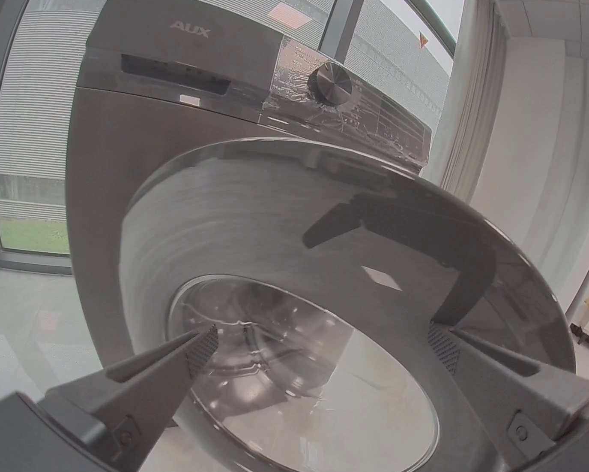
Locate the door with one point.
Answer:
(292, 230)

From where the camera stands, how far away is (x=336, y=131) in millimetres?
289

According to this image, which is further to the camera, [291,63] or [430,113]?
[430,113]

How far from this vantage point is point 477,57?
1.073 m

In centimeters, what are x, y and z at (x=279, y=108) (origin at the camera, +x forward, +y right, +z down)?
(24.2, -2.1, -15.2)

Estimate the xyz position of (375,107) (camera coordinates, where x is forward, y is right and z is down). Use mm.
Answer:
(303, 126, -204)

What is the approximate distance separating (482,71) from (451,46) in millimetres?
350

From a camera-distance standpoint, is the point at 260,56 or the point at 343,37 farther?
the point at 343,37

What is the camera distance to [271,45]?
0.676 ft

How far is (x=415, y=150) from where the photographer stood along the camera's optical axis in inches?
14.88

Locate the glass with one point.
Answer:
(311, 385)

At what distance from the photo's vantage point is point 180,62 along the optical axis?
0.563ft

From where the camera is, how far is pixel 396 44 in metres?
0.987

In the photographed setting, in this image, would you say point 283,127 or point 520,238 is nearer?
point 283,127

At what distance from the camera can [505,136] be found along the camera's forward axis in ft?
5.064

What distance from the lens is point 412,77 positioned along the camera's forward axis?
1.143 metres

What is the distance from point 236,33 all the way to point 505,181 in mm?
2651

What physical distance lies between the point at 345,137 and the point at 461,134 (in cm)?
170.5

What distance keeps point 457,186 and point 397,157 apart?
178.7 centimetres
